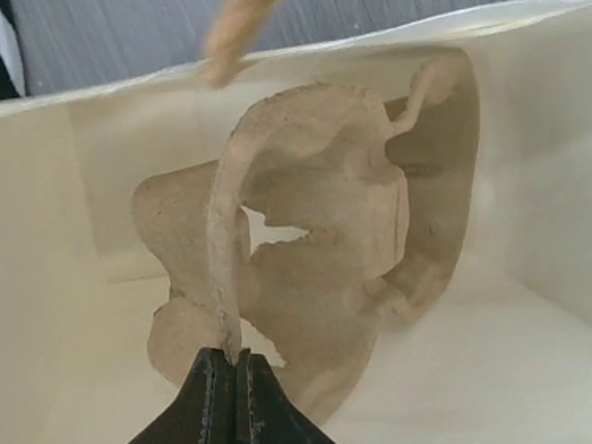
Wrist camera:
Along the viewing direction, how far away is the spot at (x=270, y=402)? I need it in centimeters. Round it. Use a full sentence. The spot at (x=270, y=402) lies at roughly 10 cm from the camera.
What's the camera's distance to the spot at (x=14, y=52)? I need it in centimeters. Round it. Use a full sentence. Along the camera's viewing axis, the spot at (x=14, y=52) is 48 cm out.
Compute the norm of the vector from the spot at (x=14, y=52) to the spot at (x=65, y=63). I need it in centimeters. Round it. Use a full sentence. As the crow flies, the spot at (x=14, y=52) to the spot at (x=65, y=63) is 4 cm.
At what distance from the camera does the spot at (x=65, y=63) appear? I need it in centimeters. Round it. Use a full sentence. Measured from the camera, the spot at (x=65, y=63) is 48 cm away.
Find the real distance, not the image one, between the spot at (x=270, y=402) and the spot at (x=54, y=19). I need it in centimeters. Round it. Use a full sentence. The Euclidean distance from the spot at (x=270, y=402) to the spot at (x=54, y=19) measures 45 cm.
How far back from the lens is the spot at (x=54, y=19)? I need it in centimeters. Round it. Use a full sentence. The spot at (x=54, y=19) has a depth from the camera of 47 cm.
